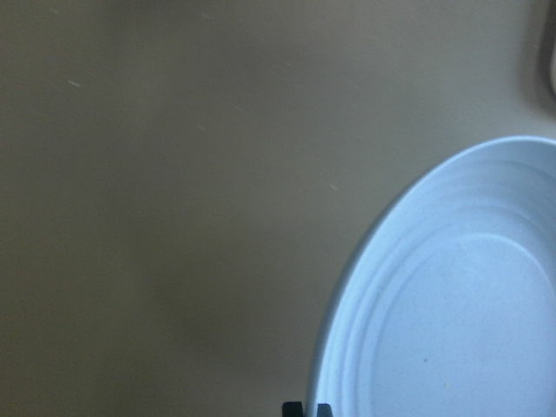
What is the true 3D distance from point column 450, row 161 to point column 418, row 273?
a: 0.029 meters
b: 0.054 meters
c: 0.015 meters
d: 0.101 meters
b
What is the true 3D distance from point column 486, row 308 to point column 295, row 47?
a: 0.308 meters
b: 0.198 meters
b
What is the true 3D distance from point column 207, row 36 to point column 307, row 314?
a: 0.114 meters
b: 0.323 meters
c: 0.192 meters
c
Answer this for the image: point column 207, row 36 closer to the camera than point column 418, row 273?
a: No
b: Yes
a
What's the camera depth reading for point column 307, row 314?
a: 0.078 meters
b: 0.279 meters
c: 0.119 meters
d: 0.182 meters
b
